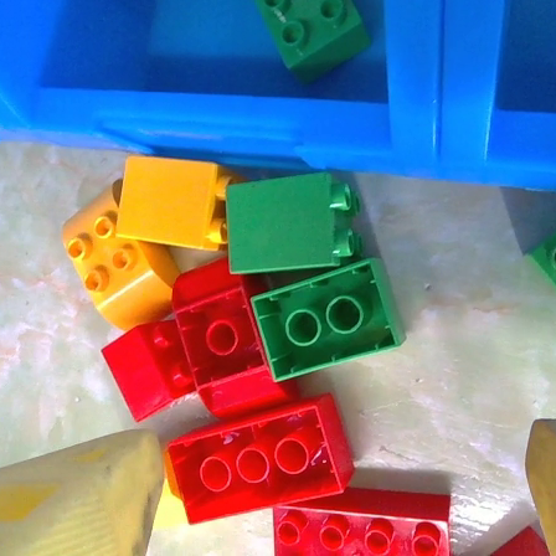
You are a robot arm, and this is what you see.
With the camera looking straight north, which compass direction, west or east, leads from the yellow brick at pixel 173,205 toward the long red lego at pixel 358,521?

east

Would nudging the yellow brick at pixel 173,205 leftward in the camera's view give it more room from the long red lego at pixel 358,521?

yes

